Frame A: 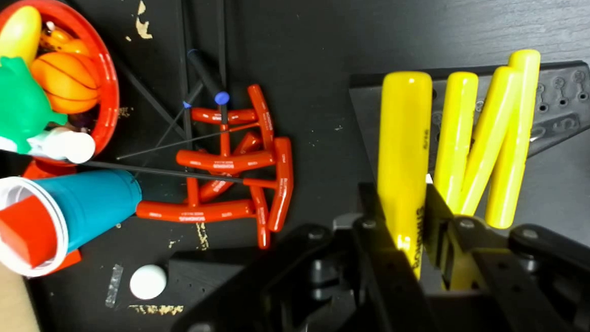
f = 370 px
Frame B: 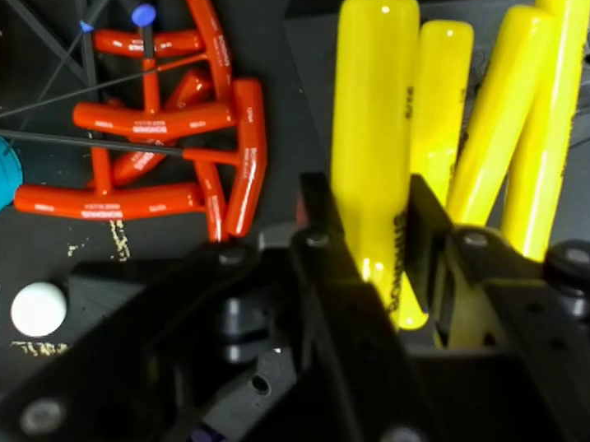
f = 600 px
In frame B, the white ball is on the left.
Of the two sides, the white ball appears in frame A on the left.
